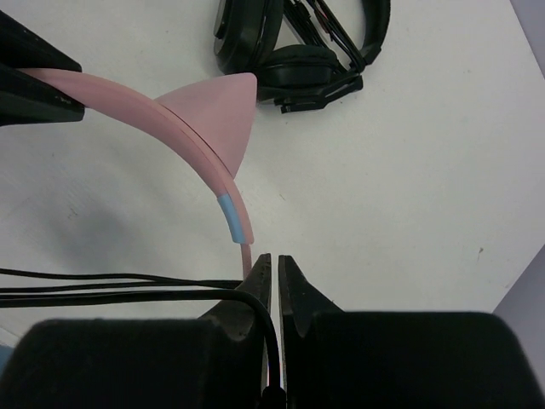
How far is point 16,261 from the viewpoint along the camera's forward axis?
0.970ft

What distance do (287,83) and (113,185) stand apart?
0.187 metres

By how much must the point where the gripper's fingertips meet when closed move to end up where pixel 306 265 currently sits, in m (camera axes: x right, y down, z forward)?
(0.038, 0.047, 0.253)

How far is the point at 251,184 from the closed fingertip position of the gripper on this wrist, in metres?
0.221

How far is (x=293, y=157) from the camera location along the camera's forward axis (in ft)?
1.233

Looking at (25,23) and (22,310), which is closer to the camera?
(25,23)

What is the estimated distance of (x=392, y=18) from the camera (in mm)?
397

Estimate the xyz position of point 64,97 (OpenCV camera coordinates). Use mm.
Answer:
(-86, -44, 134)

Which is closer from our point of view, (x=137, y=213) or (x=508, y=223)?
(x=137, y=213)

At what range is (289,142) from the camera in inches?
14.64

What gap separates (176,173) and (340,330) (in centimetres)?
31.7

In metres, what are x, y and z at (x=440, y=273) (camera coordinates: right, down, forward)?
(0.238, 0.096, 0.483)

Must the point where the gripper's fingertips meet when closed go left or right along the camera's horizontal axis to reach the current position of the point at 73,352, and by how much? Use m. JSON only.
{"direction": "left", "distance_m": 0.018}

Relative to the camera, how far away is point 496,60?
46.5 cm

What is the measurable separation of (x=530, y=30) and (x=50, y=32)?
1.949ft

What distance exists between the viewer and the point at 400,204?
17.30 inches

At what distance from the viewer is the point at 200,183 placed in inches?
13.52

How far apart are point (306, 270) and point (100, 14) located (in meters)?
0.331

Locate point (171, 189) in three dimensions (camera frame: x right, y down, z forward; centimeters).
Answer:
(-10.5, -1.7, 33.4)

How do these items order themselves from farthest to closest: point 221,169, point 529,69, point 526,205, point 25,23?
point 526,205 → point 529,69 → point 25,23 → point 221,169

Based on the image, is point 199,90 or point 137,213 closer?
point 199,90

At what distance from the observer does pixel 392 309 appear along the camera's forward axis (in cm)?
46.0

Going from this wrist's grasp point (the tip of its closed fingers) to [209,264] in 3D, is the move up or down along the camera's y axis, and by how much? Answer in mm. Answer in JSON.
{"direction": "down", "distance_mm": 38}

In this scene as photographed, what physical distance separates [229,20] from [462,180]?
38.0 centimetres

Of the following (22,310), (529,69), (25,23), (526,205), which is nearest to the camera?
(25,23)

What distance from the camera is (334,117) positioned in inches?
15.24

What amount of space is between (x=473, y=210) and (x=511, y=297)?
19.6cm
